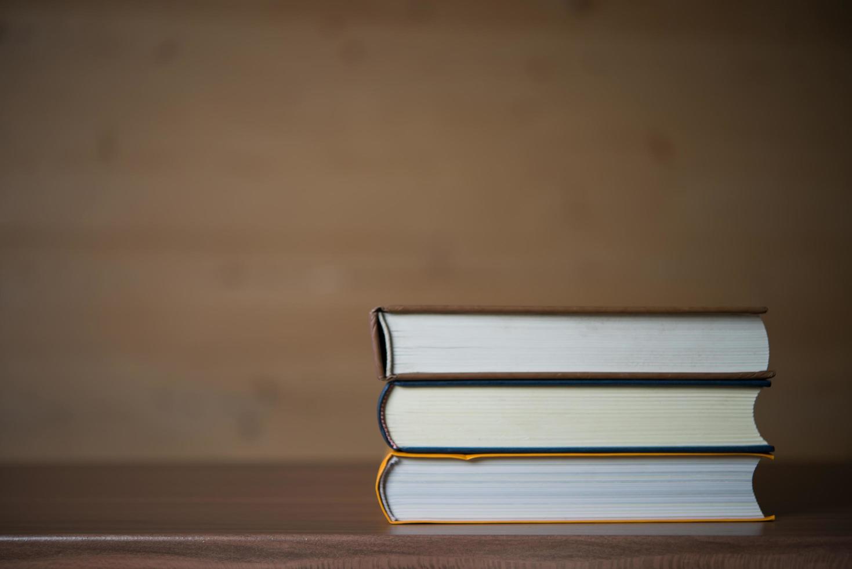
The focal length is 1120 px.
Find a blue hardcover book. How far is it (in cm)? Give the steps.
Position in the image: (572, 416)
Endpoints: (378, 416), (753, 416)
Span in pixels = 753 - 378 = 375 px
True span ≈ 14.7 cm
Depth = focal length × true span / span in pixels = 1120 × 14.7 / 375 = 43.9 cm
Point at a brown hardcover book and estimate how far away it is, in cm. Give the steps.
Position in the image: (570, 342)
Endpoints: (373, 342), (765, 342)
Span in pixels = 765 - 373 = 392 px
True span ≈ 15.3 cm
Depth = focal length × true span / span in pixels = 1120 × 15.3 / 392 = 43.7 cm
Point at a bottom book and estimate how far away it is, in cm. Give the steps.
Position in the image: (570, 490)
Endpoints: (376, 486), (750, 490)
Span in pixels = √((750 - 376)² + (490 - 486)²) = 374 px
True span ≈ 14.8 cm
Depth = focal length × true span / span in pixels = 1120 × 14.8 / 374 = 44.3 cm
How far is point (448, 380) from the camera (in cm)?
43.8
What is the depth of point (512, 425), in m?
0.440
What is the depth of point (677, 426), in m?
0.444
